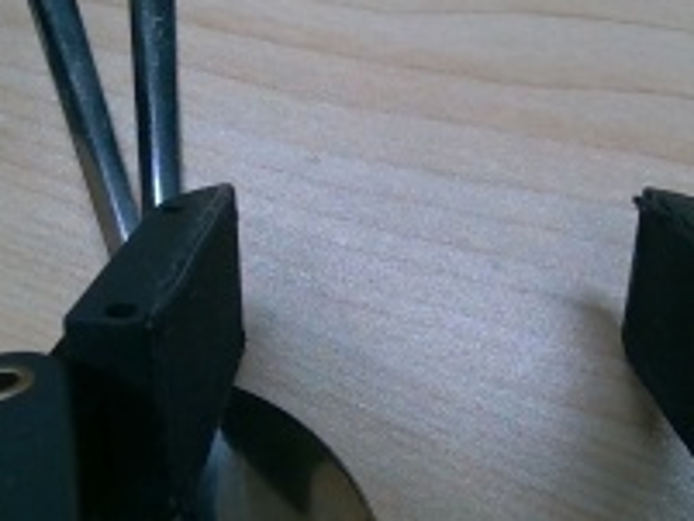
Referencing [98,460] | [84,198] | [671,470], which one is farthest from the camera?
[84,198]

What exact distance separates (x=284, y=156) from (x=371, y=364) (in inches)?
1.48

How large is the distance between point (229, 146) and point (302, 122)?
0.042 feet

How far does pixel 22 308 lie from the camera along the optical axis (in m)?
0.111

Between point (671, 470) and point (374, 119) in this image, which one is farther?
point (374, 119)

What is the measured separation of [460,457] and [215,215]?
0.045 metres

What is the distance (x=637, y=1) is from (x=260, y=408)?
0.100 meters

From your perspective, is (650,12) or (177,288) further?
(650,12)

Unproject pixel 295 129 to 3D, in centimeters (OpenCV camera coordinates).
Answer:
(-0.9, -2.2, 12.4)

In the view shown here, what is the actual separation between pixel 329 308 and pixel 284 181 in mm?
23

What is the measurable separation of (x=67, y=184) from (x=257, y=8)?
0.047m

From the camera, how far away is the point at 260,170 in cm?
12.1

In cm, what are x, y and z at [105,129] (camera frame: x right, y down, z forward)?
(-4.0, -2.2, 12.4)

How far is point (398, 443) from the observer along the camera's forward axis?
101 millimetres

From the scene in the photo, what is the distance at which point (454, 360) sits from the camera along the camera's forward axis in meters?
0.106

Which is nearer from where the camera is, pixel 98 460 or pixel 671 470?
pixel 98 460

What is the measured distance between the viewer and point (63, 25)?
135 mm

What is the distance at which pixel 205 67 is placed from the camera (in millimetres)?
131

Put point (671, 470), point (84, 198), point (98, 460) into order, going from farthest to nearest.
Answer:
point (84, 198), point (671, 470), point (98, 460)

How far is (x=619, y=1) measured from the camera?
136 millimetres

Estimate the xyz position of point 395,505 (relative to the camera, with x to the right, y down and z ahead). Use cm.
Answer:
(0.6, 3.1, 9.8)

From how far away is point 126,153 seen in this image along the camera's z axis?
0.122m

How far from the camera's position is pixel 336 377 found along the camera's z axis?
0.105 m
